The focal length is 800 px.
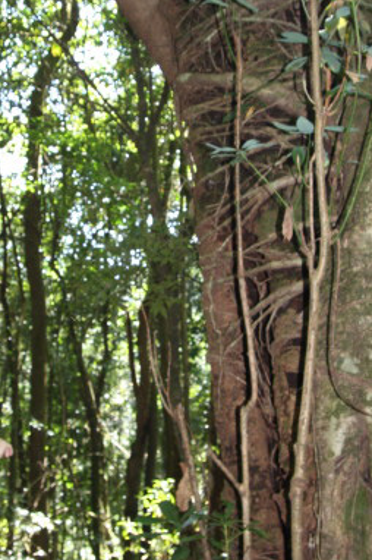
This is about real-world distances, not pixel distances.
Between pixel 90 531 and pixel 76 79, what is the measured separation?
9.44m

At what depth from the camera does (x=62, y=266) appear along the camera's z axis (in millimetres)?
13603

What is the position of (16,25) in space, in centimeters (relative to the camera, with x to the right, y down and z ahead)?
(-220, -331, 1013)

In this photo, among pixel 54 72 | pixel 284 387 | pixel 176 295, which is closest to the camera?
pixel 284 387

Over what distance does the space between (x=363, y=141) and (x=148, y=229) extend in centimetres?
318

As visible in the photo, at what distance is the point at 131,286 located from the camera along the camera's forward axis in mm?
6371

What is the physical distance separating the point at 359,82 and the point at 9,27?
8615 mm

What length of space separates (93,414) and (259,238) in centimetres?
1032

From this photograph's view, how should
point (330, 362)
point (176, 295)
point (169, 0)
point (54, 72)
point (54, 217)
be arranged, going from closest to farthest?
point (330, 362) < point (169, 0) < point (176, 295) < point (54, 72) < point (54, 217)

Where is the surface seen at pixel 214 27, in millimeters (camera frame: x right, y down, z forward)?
(115, -1016, 3163)

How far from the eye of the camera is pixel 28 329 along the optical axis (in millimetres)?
15737

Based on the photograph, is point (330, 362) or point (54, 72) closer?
point (330, 362)

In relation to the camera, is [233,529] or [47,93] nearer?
[233,529]

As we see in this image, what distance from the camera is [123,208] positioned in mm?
8400

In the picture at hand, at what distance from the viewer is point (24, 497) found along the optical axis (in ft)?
35.9

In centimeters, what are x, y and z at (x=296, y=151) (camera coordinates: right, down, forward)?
(34, -39, 243)

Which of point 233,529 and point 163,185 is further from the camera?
point 163,185

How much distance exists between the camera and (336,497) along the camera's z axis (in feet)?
7.57

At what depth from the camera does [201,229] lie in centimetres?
314

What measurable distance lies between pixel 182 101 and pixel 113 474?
17.0 metres

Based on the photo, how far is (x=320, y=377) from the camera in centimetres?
237

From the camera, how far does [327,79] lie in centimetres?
254

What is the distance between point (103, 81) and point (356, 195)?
9669 mm
